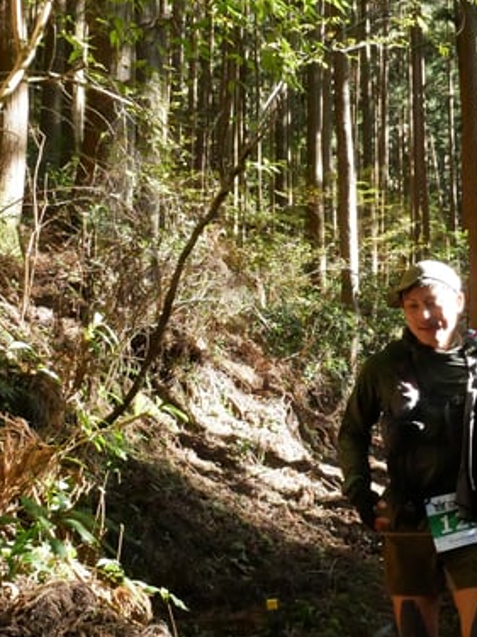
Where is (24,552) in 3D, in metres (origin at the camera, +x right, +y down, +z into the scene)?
(-0.77, 0.84, 3.09)

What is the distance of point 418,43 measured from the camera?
23892mm

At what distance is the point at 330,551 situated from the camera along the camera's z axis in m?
7.48

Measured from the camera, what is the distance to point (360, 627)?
19.5ft

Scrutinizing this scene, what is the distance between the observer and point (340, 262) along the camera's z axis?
1660cm

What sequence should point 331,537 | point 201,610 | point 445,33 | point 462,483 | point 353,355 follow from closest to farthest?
point 462,483 → point 201,610 → point 331,537 → point 353,355 → point 445,33

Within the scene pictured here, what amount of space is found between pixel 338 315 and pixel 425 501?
34.1 ft

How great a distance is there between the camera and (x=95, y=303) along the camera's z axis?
221 inches

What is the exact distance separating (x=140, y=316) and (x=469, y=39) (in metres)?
12.7

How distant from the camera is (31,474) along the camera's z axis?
369 cm

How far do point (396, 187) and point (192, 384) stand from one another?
27020 mm

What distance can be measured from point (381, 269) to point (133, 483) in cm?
1713

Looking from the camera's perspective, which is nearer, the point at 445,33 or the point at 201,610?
the point at 201,610

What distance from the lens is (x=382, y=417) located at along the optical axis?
428cm

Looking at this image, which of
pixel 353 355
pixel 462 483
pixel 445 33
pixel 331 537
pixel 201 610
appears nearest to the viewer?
pixel 462 483

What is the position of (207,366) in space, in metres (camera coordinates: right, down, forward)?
(-0.34, 0.53, 9.58)

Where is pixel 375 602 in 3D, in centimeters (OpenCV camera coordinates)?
(105, 214, 647)

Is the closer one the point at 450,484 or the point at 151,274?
the point at 450,484

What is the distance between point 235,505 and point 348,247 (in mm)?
9348

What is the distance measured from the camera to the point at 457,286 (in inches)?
162

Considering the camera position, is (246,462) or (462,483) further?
(246,462)

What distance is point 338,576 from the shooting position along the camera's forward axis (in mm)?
6892

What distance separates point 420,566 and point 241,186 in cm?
996
